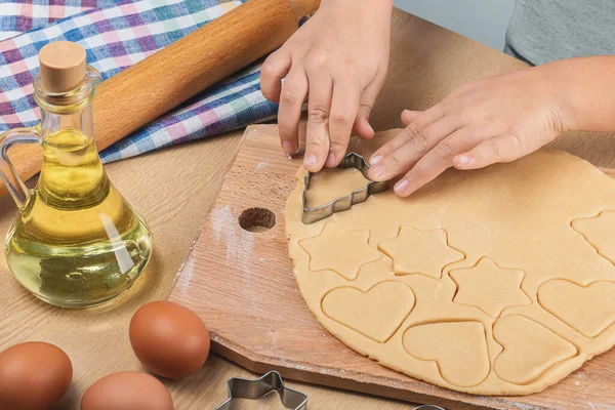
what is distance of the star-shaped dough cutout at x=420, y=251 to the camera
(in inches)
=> 30.8 inches
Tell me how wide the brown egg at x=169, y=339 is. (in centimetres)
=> 4.6 centimetres
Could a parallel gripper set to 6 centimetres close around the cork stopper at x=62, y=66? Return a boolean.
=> true
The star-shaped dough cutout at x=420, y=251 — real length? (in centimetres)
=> 6.1 centimetres
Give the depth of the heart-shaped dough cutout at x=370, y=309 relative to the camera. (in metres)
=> 0.744 metres
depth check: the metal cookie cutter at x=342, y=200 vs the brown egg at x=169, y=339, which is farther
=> the metal cookie cutter
